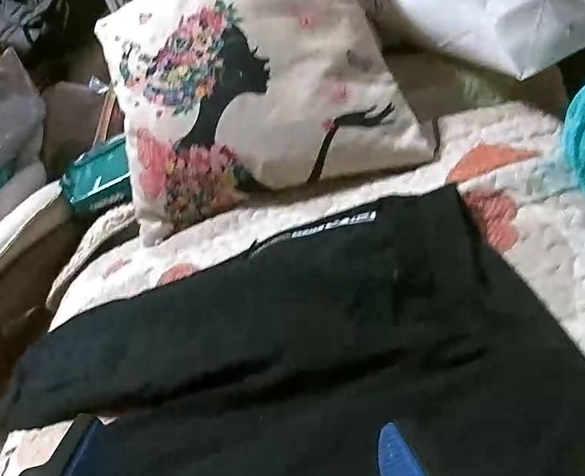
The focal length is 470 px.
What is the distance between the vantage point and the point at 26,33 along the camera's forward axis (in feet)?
3.03

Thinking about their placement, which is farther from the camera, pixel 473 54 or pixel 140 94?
pixel 140 94

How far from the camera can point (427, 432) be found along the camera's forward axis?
0.25 meters

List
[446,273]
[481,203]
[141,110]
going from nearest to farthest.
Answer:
[446,273] < [481,203] < [141,110]

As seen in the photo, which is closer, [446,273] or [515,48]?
[446,273]

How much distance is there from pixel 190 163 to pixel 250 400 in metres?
0.31

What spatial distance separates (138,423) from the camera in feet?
1.09

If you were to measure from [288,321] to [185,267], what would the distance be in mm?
188

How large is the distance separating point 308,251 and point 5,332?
137.2 cm

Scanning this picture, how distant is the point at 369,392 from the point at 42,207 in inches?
22.97

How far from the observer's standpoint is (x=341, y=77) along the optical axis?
1.634 feet

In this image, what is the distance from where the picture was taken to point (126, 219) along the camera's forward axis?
0.65 metres

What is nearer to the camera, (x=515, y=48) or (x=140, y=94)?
(x=515, y=48)

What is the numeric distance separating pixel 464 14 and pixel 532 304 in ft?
1.19

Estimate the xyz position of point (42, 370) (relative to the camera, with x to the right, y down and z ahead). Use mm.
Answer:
(-276, 142, 450)

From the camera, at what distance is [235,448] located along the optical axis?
29.4cm

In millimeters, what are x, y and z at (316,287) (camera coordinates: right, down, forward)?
(19, 40, 377)

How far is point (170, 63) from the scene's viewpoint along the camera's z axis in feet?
1.78

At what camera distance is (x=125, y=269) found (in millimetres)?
566

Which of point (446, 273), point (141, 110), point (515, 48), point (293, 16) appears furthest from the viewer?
point (141, 110)

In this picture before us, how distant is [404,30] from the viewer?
58.1 centimetres

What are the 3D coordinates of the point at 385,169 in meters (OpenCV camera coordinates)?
(0.104, -0.078, 0.516)

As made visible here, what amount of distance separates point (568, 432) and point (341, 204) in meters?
0.34
